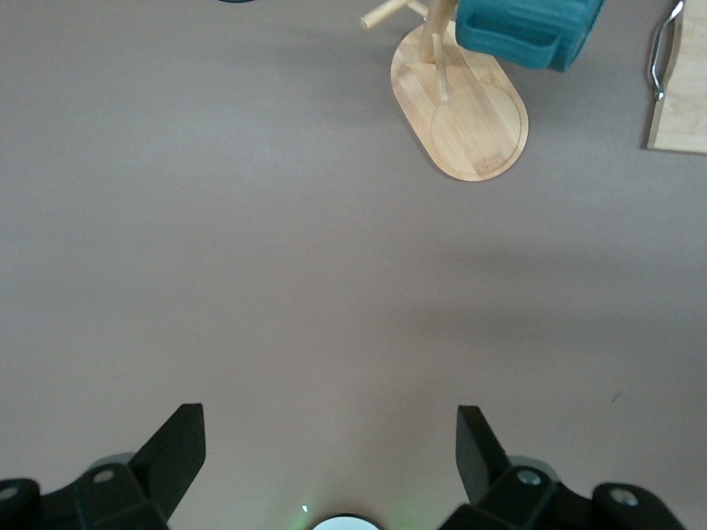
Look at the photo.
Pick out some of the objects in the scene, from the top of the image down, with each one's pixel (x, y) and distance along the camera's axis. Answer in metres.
1. teal mug: [529, 33], 0.328 m
2. wooden mug rack: [467, 115], 0.568 m

